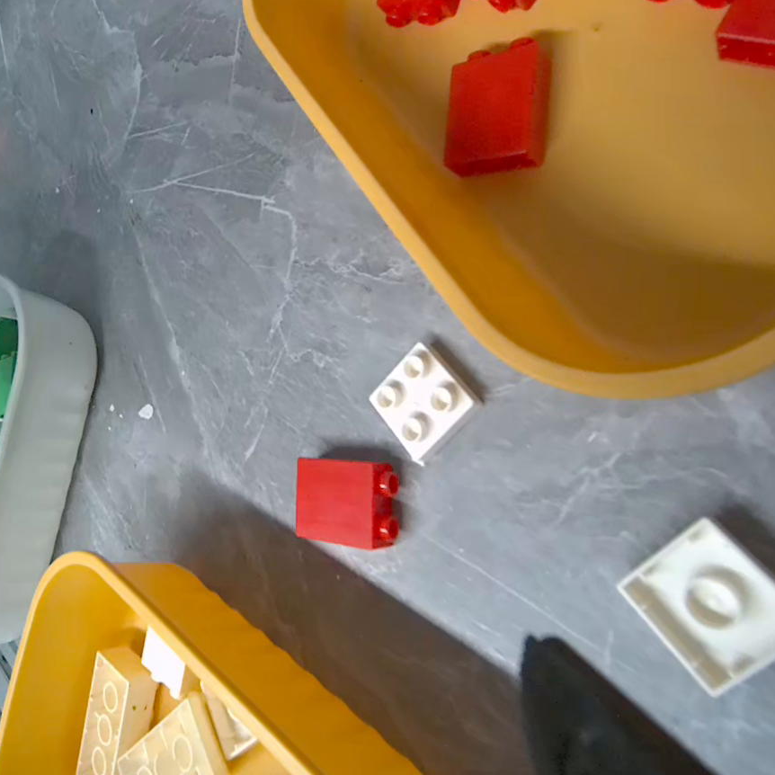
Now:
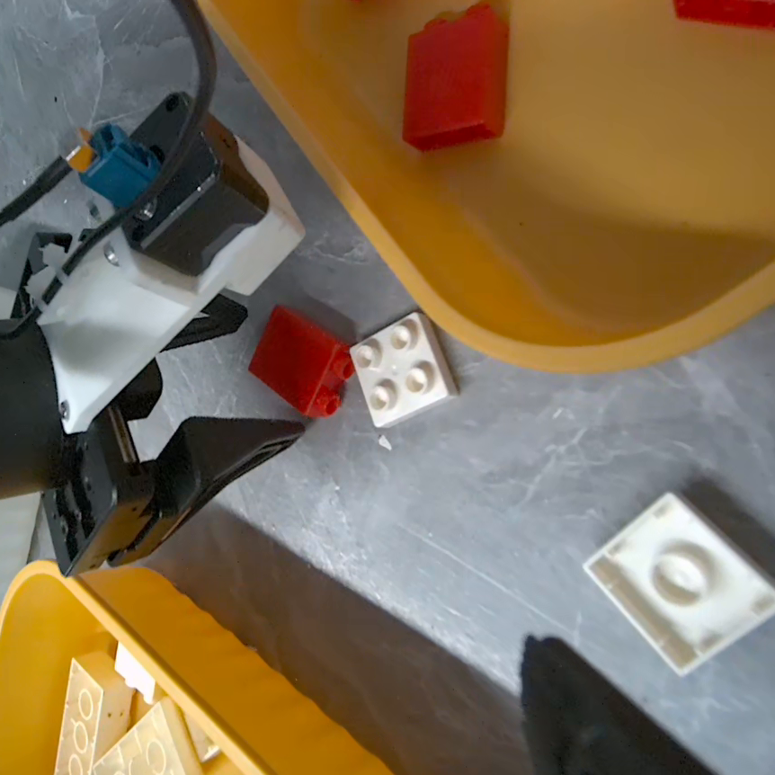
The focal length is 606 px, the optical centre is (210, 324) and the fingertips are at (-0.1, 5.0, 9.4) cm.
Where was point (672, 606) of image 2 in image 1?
[706, 629]
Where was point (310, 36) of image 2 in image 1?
[354, 60]
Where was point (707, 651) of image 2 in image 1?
[739, 674]
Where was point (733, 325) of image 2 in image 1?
out of view
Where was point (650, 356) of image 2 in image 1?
[690, 386]
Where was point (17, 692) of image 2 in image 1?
[44, 683]
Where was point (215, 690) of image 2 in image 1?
[250, 684]
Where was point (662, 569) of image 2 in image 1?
[696, 593]
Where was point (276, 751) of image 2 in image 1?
[312, 744]
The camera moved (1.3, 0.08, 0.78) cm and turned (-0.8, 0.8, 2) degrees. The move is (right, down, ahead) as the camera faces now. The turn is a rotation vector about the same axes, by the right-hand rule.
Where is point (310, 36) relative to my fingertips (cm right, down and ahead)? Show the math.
In image 1: (354, 60)
Lens distortion: small
With the camera's turn undone = (354, 60) rotated by (0.8, -0.8, -2) degrees = (336, 46)
Parallax in x = 336 - 310 = 26 px
Pixels from centre = 336 - 210 = 126 px
Depth = (focal length * move right - pixels from centre * move ahead) / parallax = (606 * 1.3 - 126 * 0.78) / 26 = (787.8 - 98.28) / 26 = 689.52 / 26 = 26.5 cm
Right of the camera ≈ 4.3 cm
Down from the camera ≈ -11.8 cm
Offset = (right, down, depth) - fingertips = (4.3, -11.8, 26.5) - (-0.1, 5.0, 9.4) = (4.4, -16.8, 17.1) cm
Between the fingers? no
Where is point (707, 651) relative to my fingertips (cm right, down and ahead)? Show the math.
In image 1: (739, 674)
Lens distortion: small
With the camera's turn undone = (739, 674) rotated by (0.8, -0.8, -2) degrees = (732, 641)
Parallax in x = 732 - 707 = 25 px
Pixels from centre = 732 - 210 = 522 px
Depth = (focal length * move right - pixels from centre * move ahead) / parallax = (606 * 1.3 - 522 * 0.78) / 25 = (787.8 - 407.16) / 25 = 380.64 / 25 = 15.2 cm
Right of the camera ≈ 12.5 cm
Down from the camera ≈ 7.7 cm
Offset = (right, down, depth) - fingertips = (12.5, 7.7, 15.2) - (-0.1, 5.0, 9.4) = (12.6, 2.7, 5.8) cm
Between the fingers? no
